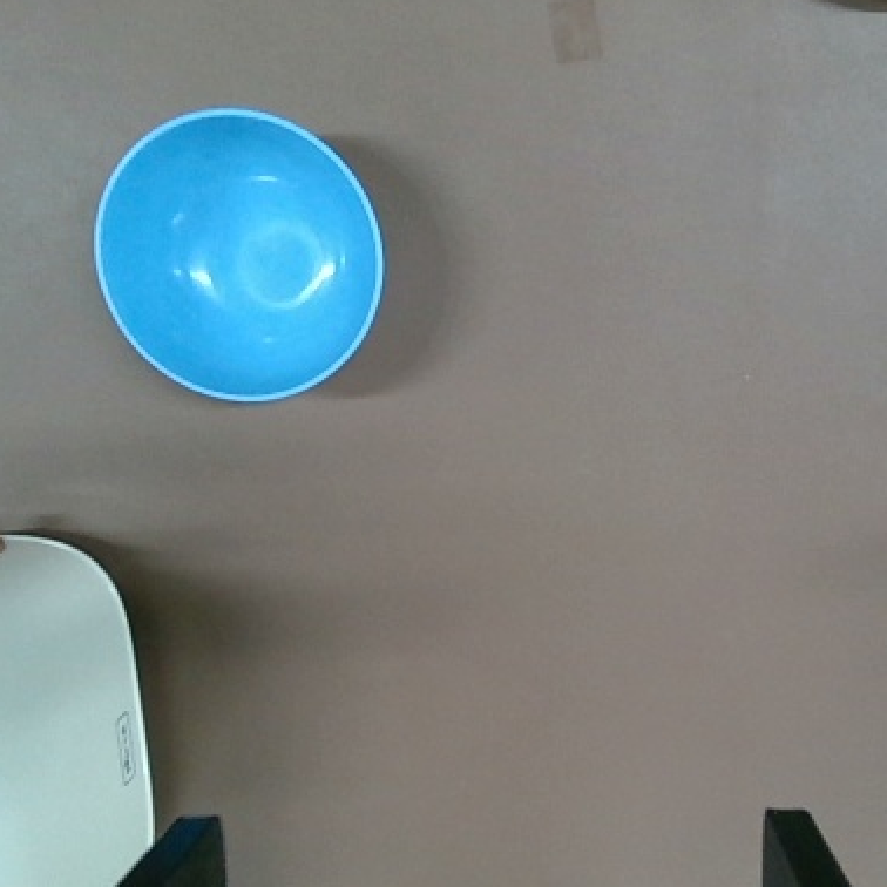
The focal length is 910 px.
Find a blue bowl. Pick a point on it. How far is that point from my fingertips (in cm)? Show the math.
Where the fingertips would meet: pixel (499, 830), depth ≈ 16.4 cm
Blue bowl: pixel (238, 240), depth ≈ 46.4 cm
Ahead = object depth − fingertip depth = 46.4 − 16.4 = 30.0 cm
Right of the fingertips ≈ -15.2 cm
Down from the fingertips ≈ -18.8 cm
Straight-line distance = √(ahead² + right² + down²) = √(30.0² + (-15.2)² + (-18.8)²) = 38.5 cm
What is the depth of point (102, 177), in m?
0.47
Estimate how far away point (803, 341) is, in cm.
50.0
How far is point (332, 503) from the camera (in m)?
0.51
